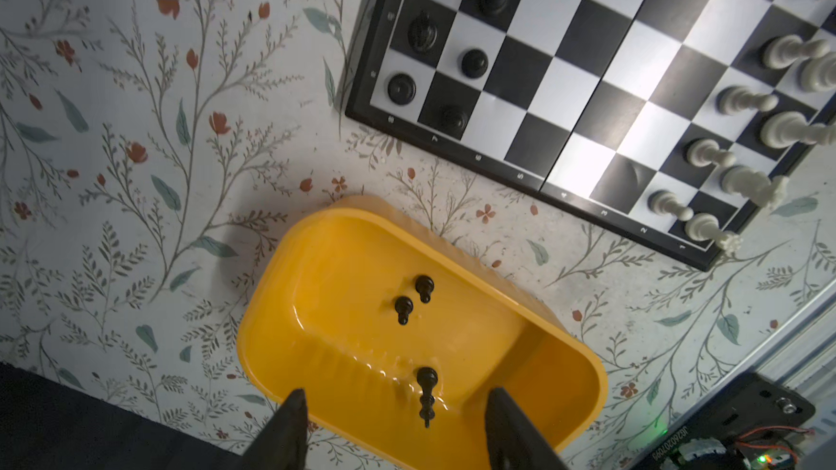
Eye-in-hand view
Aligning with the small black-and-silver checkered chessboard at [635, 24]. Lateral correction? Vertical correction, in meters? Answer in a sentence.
It needs 0.141 m right and 0.101 m up.
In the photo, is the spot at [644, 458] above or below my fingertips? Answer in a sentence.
In the photo, the spot at [644, 458] is below the fingertips.
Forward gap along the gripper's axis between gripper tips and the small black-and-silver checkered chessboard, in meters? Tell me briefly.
The small black-and-silver checkered chessboard: 0.150 m.
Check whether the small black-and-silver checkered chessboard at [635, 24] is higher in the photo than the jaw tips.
Yes.
